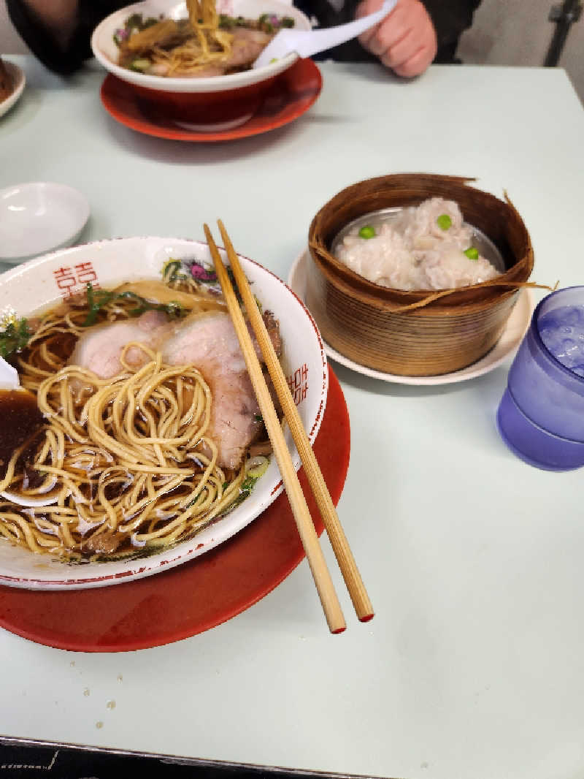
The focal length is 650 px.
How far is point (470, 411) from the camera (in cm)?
41.8
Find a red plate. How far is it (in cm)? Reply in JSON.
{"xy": [263, 120], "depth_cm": 60.4}
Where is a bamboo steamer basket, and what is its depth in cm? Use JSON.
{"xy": [413, 312], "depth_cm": 37.8}
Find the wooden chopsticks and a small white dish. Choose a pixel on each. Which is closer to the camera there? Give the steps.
Wooden chopsticks: at (301, 444), depth: about 31.5 cm
Small white dish: at (461, 375), depth: about 41.0 cm
Compare the depths: 31.5 < 41.0
Closer to the camera: wooden chopsticks
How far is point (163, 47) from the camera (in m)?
0.62
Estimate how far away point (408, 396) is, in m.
0.43
